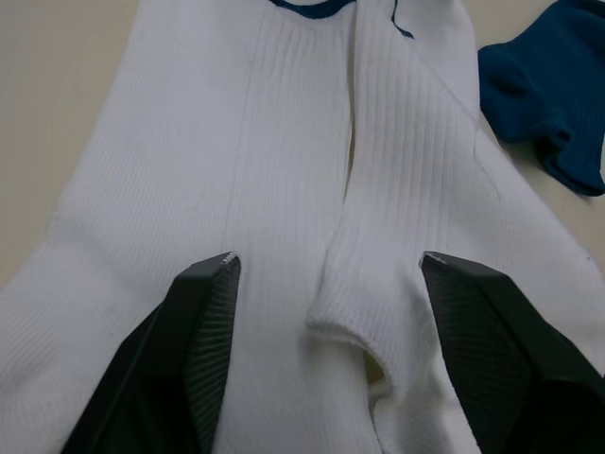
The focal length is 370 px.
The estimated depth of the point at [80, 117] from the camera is 4 in.
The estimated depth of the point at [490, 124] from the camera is 7 in.
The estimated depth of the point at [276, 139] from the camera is 5 in.
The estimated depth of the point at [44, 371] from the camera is 3 in.
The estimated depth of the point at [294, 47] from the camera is 5 in.
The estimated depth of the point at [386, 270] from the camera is 4 in.
